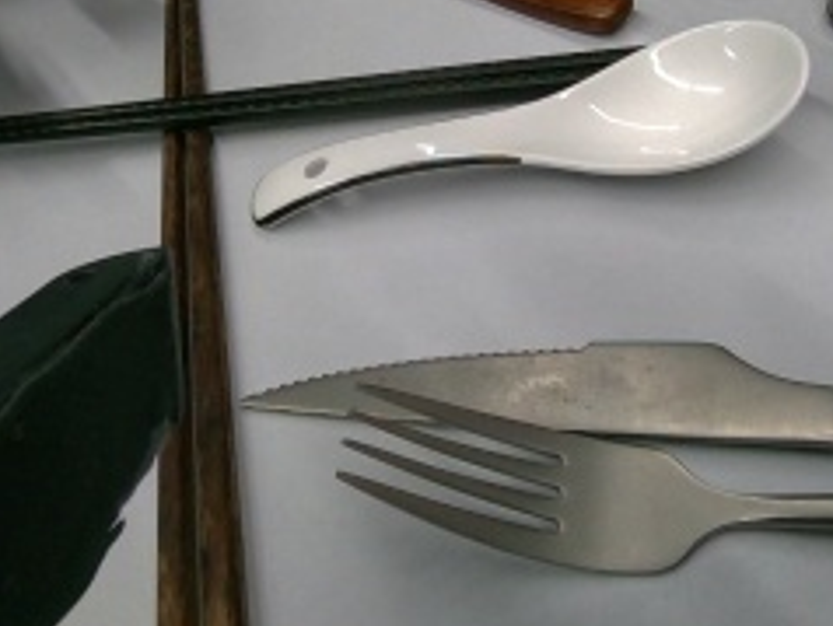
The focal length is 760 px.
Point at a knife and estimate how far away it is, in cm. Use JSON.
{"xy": [656, 389], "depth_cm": 14.4}
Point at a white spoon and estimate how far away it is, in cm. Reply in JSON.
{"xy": [691, 99], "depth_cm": 18.0}
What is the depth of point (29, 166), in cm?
22.0
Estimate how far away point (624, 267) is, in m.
0.165
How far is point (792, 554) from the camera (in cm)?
12.3
